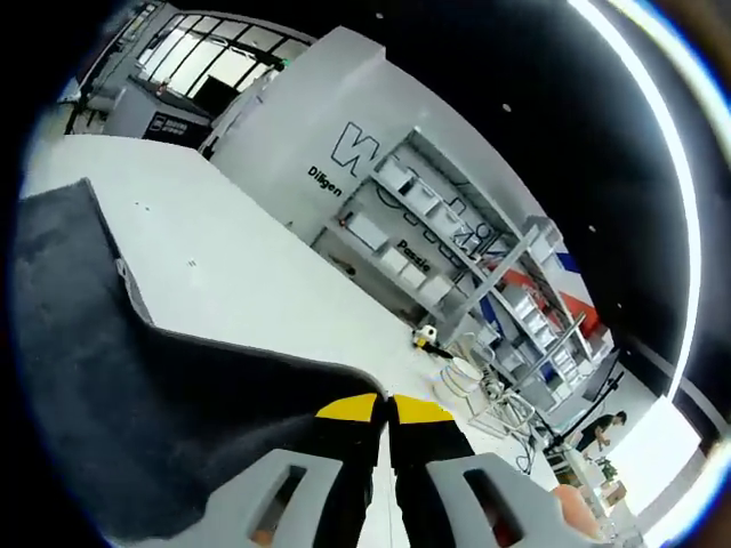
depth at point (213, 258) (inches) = 16.6
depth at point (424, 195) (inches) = 80.0
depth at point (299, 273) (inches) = 27.1
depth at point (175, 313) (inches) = 10.1
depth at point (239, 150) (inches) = 81.3
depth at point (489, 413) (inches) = 31.7
